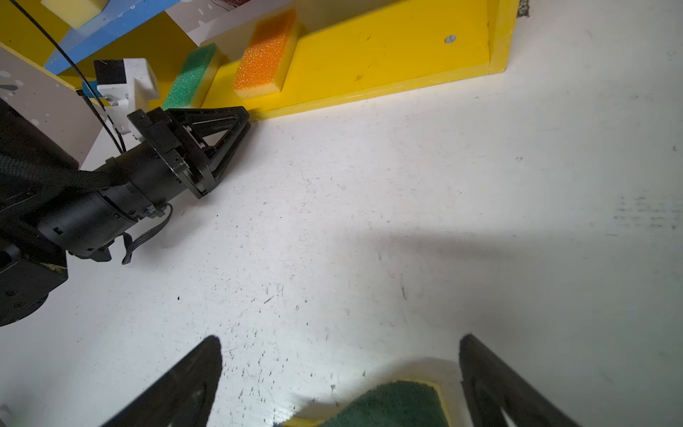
lateral and vertical TCP move to the yellow underside located at (x=385, y=52) (centimeters; use signs: + is right and up): [+5, +11]
gap fingertips the blue board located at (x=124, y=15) (centimeters): 30
the orange-topped sponge depth from viewpoint (centimeters): 30
the orange-topped sponge lateral displacement from the jaws (centimeters; positive means right): -9
the yellow underside located at (x=385, y=52) approach-axis distance ahead of gripper (centimeters): 23
